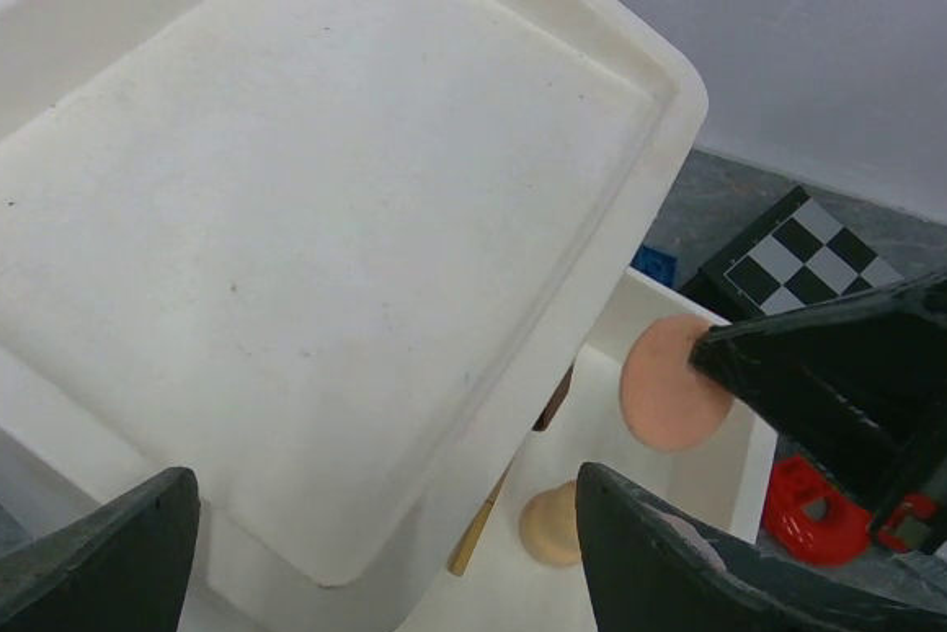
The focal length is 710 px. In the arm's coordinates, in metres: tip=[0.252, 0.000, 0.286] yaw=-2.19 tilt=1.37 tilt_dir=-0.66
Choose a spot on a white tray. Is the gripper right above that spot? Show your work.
White tray: at (216, 235)
Going straight down, the gripper lands at: (357, 535)
Gap right in the picture ≈ -0.045 m
Gap up in the picture ≈ 0.089 m
Picture right, in the arm's axes = (cos(yaw), sin(yaw)) = (cos(-2.19), sin(-2.19)) = (-0.580, -0.814)
Picture up, in the arm's axes = (-sin(yaw), cos(yaw)) = (0.814, -0.580)
Move = gap right × picture right + gap up × picture up = -0.045 × (-0.580, -0.814) + 0.089 × (0.814, -0.580) = (0.099, -0.015) m
Goal = tip + move = (0.252, 0.000) + (0.099, -0.015) = (0.351, -0.015) m
Distance to move = √(0.099² + (-0.015)²) = 0.100 m
Lined up (within 0.02 m)? 0.100 ≥ 0.02, so no
